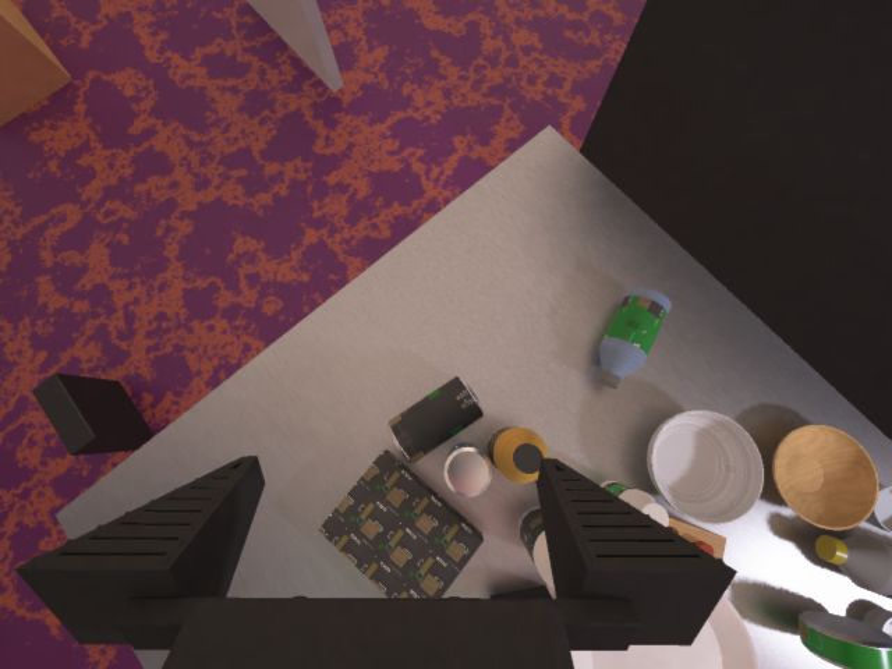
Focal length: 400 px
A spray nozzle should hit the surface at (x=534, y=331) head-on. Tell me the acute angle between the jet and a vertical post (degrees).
0°
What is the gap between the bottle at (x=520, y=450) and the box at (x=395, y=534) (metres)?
0.080 m
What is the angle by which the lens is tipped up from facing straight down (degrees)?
13°
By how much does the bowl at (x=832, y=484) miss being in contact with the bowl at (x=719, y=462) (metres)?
0.030 m
